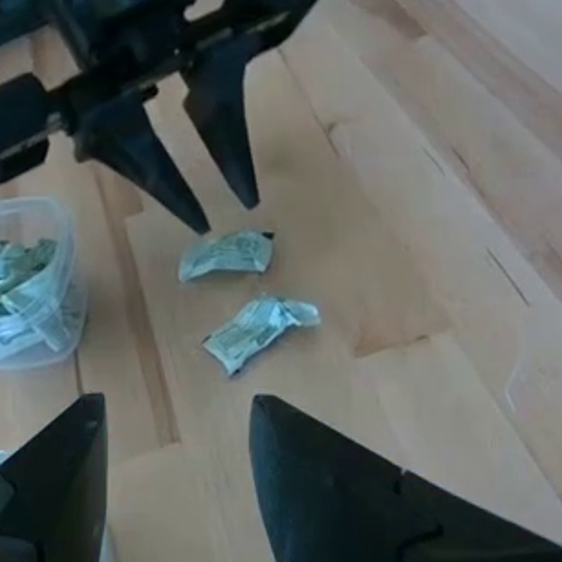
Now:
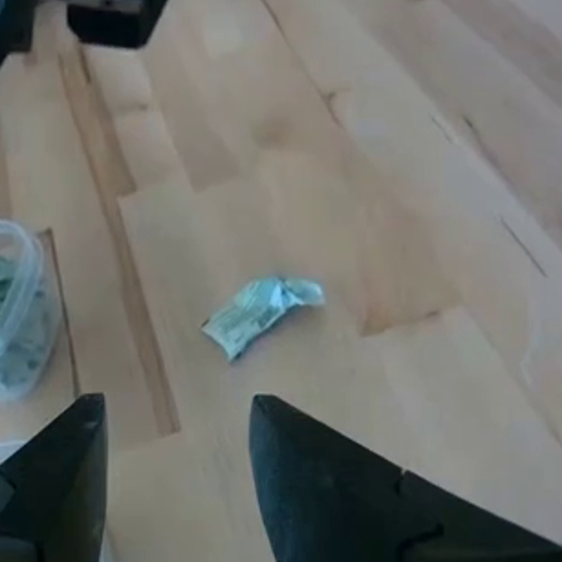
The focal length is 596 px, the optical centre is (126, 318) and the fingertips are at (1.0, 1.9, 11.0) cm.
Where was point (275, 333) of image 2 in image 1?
[273, 351]
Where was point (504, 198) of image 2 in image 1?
[492, 232]
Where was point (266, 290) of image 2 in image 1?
[265, 310]
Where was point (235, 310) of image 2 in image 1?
[235, 328]
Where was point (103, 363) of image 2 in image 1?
[109, 376]
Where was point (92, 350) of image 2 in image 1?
[96, 363]
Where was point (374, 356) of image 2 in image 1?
[366, 376]
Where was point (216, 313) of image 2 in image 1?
[217, 331]
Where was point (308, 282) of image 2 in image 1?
[305, 304]
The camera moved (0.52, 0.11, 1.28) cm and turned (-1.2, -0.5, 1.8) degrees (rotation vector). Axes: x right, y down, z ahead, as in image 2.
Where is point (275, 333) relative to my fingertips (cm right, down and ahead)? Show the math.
Match in image 1: (273, 351)
Lens distortion: small
Corrected for the turn = (273, 351) rotated by (1.2, 0.5, -1.8) degrees = (279, 334)
Disparity in x = 279 − 275 = 4 px, too small to triangulate
Estimated depth ≈ 26.4 cm
Right of the camera = (x − centre x) × depth / focal length = (275 − 126) × 26.4 / 596 = 6.6 cm
Down from the camera = (y − centre y) × depth / focal length = (333 − 318) × 26.4 / 596 = 0.7 cm
From the fingertips = (right, down, depth) − fingertips = (6.6, 0.7, 26.4) − (1.0, 1.9, 11.0) = (5.6, -1.2, 15.4) cm
Between the fingers? no
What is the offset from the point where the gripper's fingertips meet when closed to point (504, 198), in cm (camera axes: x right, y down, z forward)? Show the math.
Match in image 1: (492, 232)
Lens distortion: small
Corrected for the turn = (492, 232) rotated by (1.2, 0.5, -1.8) degrees = (497, 207)
Disparity in y = 207 − 198 = 9 px, too small to triangulate
Estimated depth ≈ 26.0 cm
Right of the camera ≈ 16.7 cm
Down from the camera ≈ -5.3 cm
From the fingertips = (right, down, depth) − fingertips = (16.7, -5.3, 26.0) − (1.0, 1.9, 11.0) = (15.7, -7.2, 15.0) cm
Between the fingers? no
